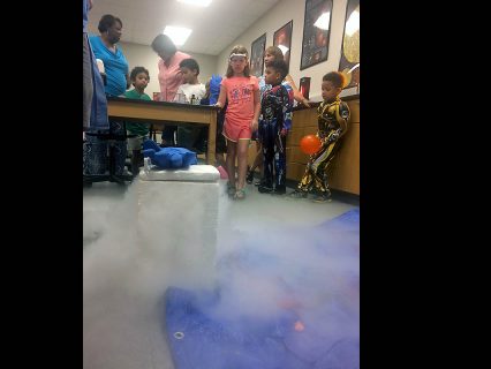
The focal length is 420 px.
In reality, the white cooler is 36 centimetres wide.
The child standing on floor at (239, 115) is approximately 41 centimetres in width.
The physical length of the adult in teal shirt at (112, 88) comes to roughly 150 centimetres.
